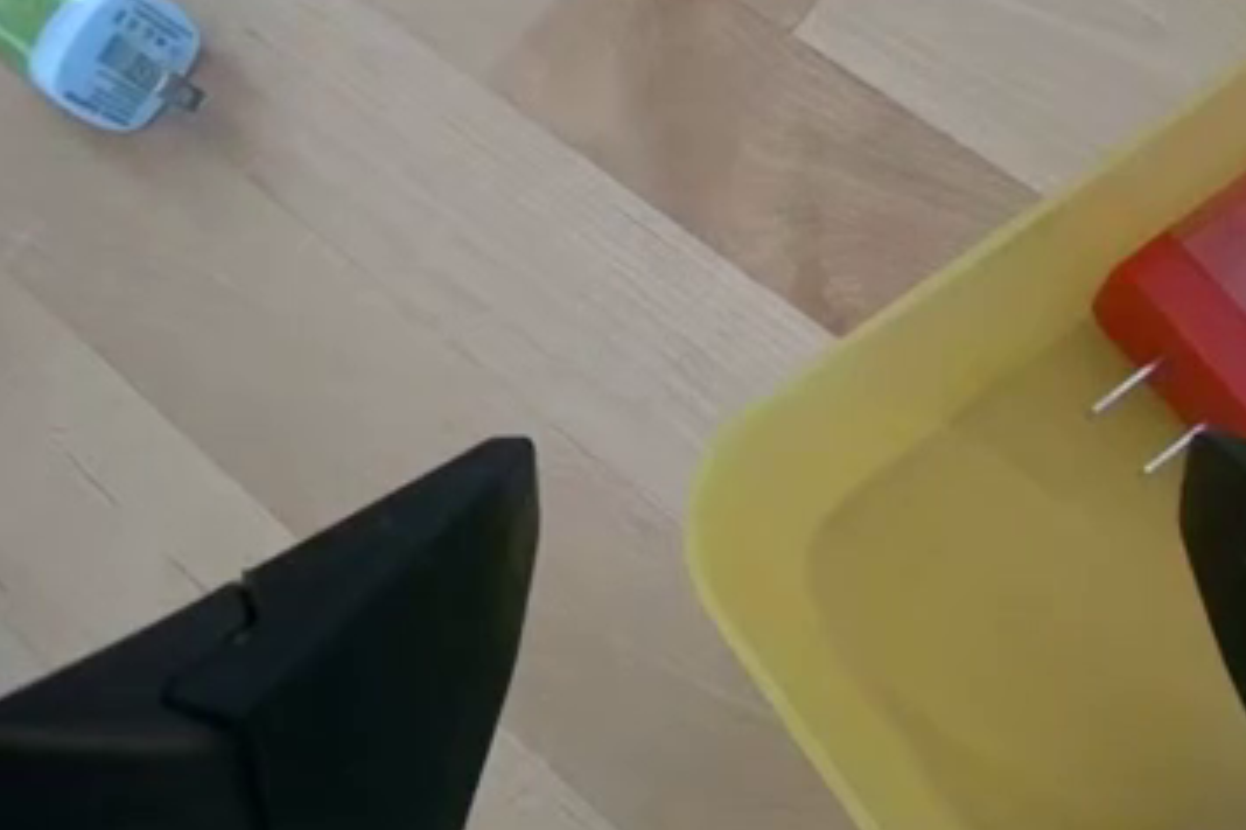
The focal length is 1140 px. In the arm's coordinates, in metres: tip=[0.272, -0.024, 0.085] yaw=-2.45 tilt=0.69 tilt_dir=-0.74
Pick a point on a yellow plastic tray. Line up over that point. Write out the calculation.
Yellow plastic tray: pixel (932, 530)
Spot straight below the gripper: (898, 579)
Offset right in the image ≈ 0.007 m
Offset up in the image ≈ 0.008 m
Image right, in the arm's axes = (cos(yaw), sin(yaw)) = (cos(-2.45), sin(-2.45)) = (-0.770, -0.638)
Image up, in the arm's axes = (-sin(yaw), cos(yaw)) = (0.638, -0.770)
Move = offset right × image right + offset up × image up = 0.007 × (-0.770, -0.638) + 0.008 × (0.638, -0.770) = (0.000, -0.011) m
Target = tip + move = (0.272, -0.024) + (0.000, -0.011) = (0.272, -0.035) m
Distance to move = √(0.000² + (-0.011)²) = 0.011 m
Lined up to begin with (within 0.02 m)? 0.011 < 0.02, so yes
